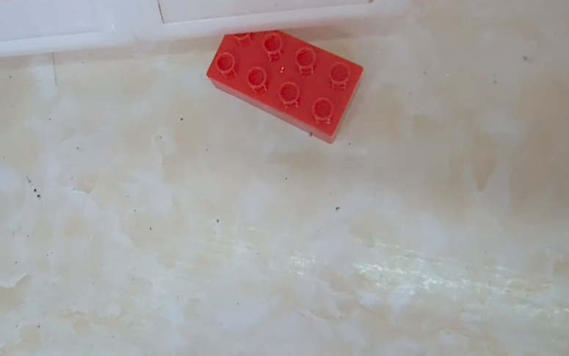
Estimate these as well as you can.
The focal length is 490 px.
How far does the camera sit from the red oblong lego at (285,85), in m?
It's 0.218 metres away.

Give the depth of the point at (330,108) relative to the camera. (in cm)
It's 21.7 centimetres away.

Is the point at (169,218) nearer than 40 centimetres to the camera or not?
yes

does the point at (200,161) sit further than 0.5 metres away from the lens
no

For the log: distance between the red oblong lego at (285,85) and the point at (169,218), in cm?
Around 8.3 centimetres.

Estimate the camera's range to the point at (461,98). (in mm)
Approximately 235 millimetres.

